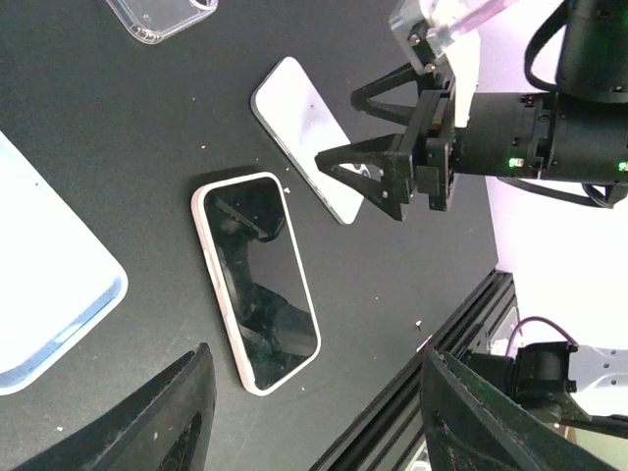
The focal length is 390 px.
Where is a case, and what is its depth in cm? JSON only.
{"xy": [151, 20], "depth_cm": 23.1}
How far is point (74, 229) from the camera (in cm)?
19.3
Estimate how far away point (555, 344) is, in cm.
46.4
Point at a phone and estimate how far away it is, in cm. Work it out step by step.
Position in the image: (240, 215)
Opposite edges: (230, 179), (287, 380)
Span in the image = sqrt((287 - 230)^2 + (380 - 179)^2) = 209 px
True span ≈ 15.1 cm
Distance = focal length * true span / span in the image = 390 * 15.1 / 209 = 28.2 cm
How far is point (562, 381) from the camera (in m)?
0.429
